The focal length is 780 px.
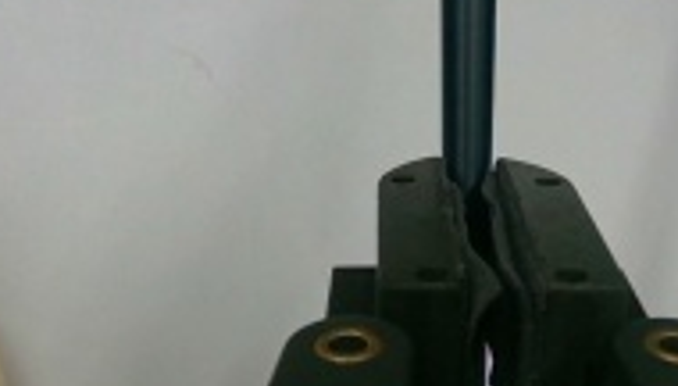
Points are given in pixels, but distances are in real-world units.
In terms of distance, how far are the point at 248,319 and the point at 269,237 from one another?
24mm

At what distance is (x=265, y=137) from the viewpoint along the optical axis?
22.6 centimetres

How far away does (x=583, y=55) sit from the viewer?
0.23 metres

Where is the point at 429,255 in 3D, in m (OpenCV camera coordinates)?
(0.011, 0.007, 0.090)

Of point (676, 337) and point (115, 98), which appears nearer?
point (676, 337)

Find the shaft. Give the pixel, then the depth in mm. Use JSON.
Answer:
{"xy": [472, 16], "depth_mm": 105}

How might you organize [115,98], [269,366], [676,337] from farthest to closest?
[115,98] > [269,366] > [676,337]

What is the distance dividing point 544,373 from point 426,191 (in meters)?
0.03

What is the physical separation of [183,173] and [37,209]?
40 millimetres

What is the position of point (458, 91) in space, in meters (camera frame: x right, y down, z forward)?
(0.017, -0.014, 0.110)

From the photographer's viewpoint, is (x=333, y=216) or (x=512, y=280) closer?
(x=512, y=280)

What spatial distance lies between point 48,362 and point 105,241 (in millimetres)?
35

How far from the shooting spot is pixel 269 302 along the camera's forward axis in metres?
0.20

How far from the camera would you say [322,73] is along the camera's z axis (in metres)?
0.24

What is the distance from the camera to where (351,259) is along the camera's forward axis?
205mm

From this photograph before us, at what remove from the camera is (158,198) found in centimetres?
21.9

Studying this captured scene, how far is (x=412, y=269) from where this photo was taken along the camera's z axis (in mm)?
87

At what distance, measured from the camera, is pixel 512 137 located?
0.725ft
